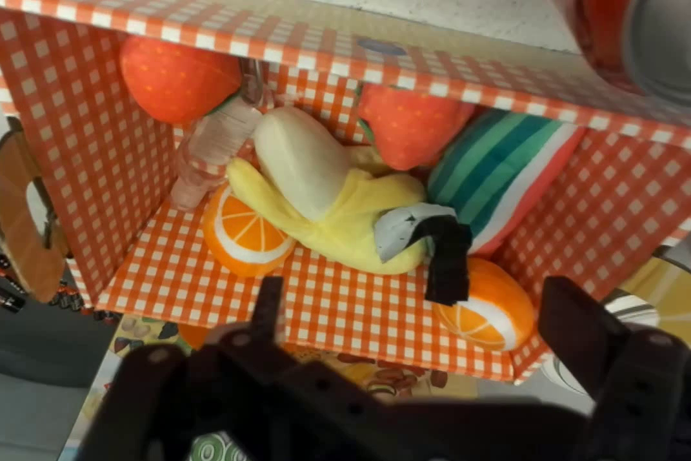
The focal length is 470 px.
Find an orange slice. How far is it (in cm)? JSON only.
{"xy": [247, 228], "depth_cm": 26.4}
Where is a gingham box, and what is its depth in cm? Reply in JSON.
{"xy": [64, 116], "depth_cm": 19.7}
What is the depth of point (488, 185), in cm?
22.4
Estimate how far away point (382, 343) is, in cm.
28.0
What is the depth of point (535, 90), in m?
0.15
